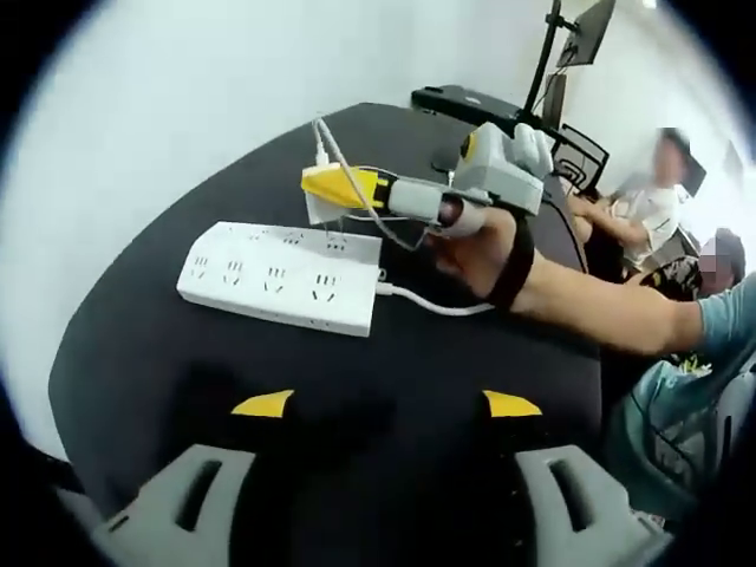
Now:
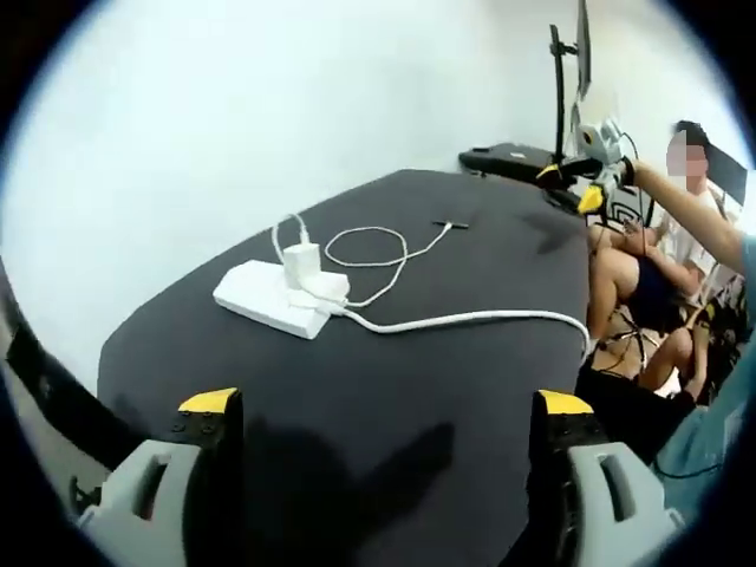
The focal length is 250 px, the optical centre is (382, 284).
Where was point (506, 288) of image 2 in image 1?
hidden
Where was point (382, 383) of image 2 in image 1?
[476, 375]
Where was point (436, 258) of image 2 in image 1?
hidden
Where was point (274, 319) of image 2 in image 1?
[307, 318]
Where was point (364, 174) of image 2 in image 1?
[325, 105]
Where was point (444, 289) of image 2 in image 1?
hidden
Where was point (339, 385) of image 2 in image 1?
[434, 391]
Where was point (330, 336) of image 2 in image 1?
[389, 327]
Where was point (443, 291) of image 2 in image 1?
hidden
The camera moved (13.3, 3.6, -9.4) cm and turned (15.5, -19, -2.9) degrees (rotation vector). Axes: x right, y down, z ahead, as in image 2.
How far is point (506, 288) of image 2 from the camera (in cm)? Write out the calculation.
In image 1: hidden, so can't triangulate
Depth ≈ 31.5 cm
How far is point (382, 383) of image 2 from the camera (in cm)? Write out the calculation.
In image 1: (476, 375)
Lens distortion: too large to triangulate
Depth ≈ 22.6 cm
